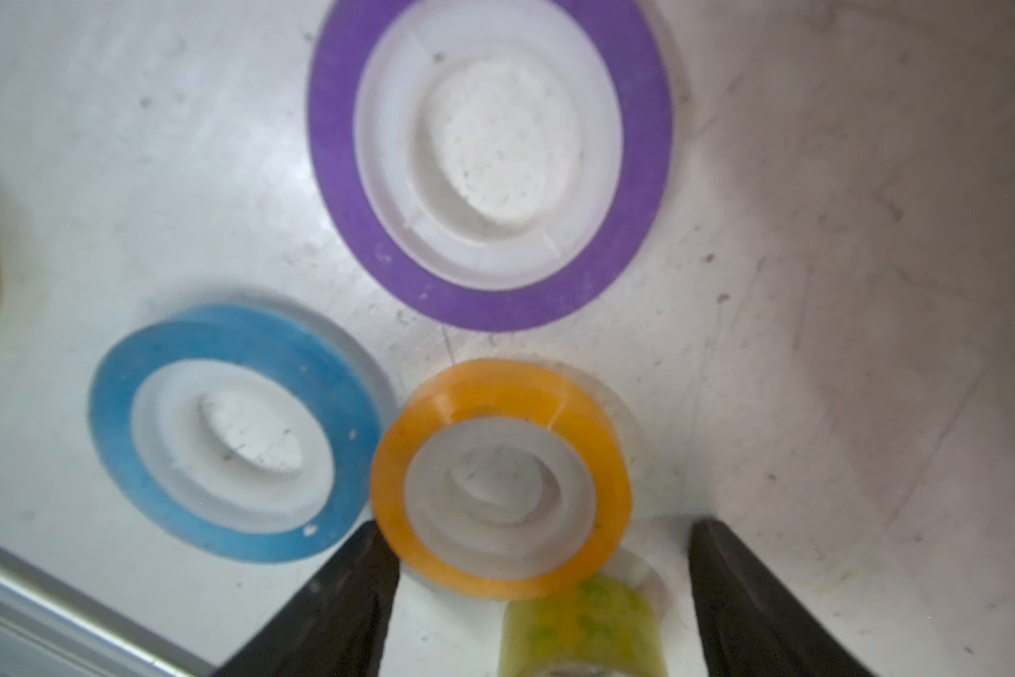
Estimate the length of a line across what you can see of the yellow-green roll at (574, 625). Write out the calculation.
Real size ≈ 3.8 cm
Edge pixels: (503, 625), (658, 625)
Apparent size = 658 - 503 = 155 px
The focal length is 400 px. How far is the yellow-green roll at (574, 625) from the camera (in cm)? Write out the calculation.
Depth = focal length * real size / apparent size = 400 * 3.8 / 155 = 9.8 cm
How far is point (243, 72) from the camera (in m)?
0.065
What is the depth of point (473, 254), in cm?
7.4
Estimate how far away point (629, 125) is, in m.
0.061
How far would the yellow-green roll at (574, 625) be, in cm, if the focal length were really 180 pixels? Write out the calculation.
Depth = focal length * real size / apparent size = 180 * 3.8 / 155 = 4.4 cm
